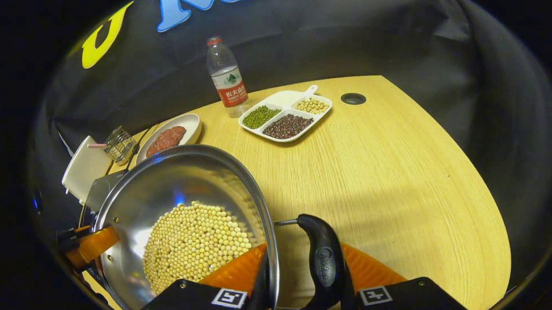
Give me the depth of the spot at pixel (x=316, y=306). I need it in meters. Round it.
0.07 m
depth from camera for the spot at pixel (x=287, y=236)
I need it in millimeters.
187 mm
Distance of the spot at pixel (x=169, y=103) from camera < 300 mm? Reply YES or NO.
NO
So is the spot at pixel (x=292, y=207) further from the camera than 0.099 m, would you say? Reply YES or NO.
YES
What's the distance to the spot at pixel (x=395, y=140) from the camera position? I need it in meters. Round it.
0.24 m
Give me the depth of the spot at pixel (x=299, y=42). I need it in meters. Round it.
0.39 m
